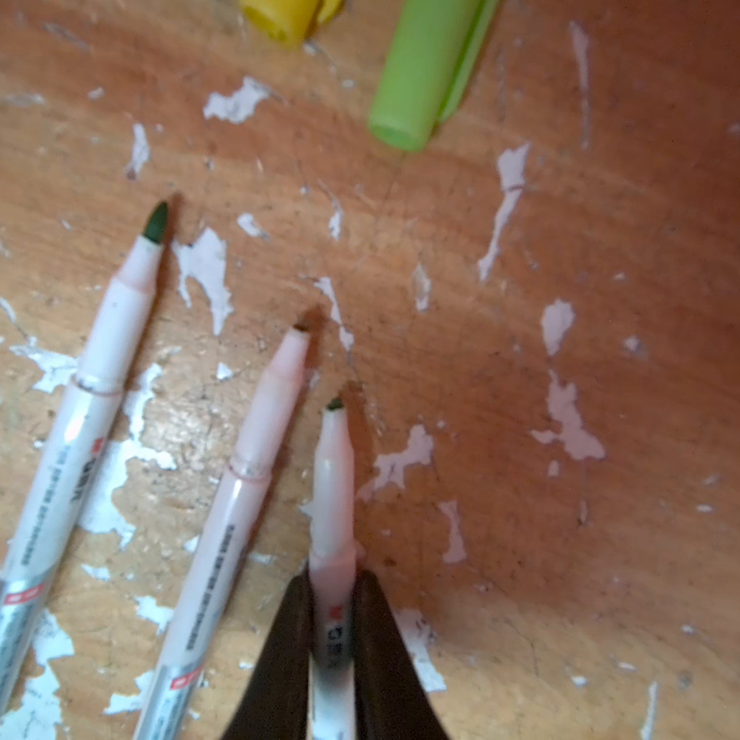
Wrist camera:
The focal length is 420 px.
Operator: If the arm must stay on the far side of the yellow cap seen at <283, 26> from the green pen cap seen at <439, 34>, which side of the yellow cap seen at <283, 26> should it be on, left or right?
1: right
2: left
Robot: 2
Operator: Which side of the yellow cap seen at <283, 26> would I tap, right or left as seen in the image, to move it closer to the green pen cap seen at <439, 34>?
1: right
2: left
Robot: 2
